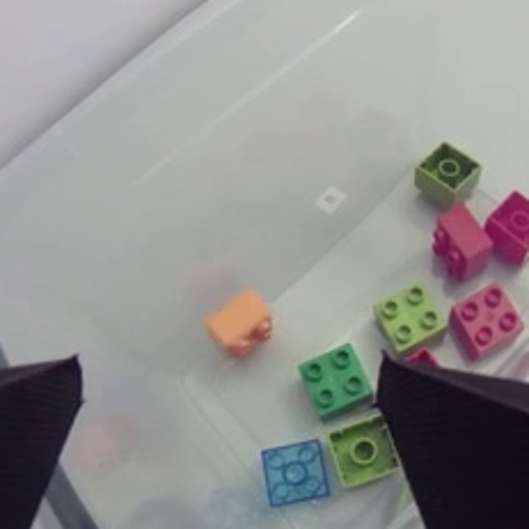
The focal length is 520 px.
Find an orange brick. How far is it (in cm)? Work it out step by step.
Location: (239, 321)
Edge pixels: (216, 345), (264, 303)
Span in the image = √((264 − 216)² + (345 − 303)²) = 64 px
True span ≈ 3.5 cm
Distance = focal length × true span / span in the image = 520 × 3.5 / 64 = 28.4 cm
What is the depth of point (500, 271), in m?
0.282
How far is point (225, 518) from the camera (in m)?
0.261
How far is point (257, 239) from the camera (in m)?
0.277
